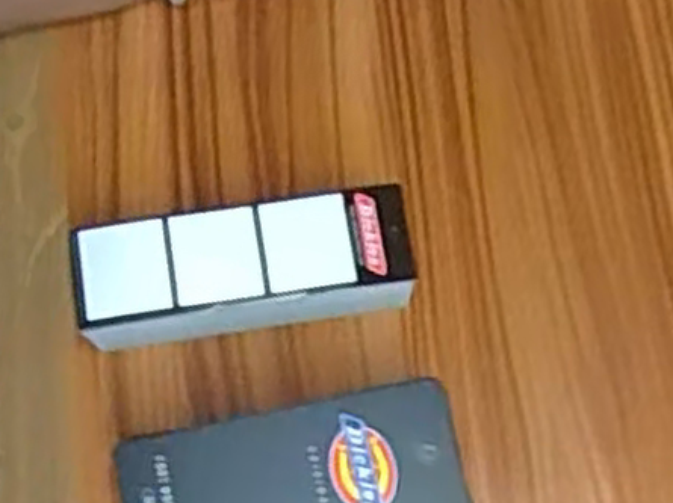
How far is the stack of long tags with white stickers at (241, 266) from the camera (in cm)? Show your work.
Endpoints: (74, 292), (411, 244)
Actual size ~ 12.8 cm
Apparent size = sqrt((411 - 74)**2 + (292 - 244)**2) = 340 px
Focal length ~ 1110 px
Distance = focal length * actual size / apparent size = 1110 * 12.8 / 340 = 41.8 cm
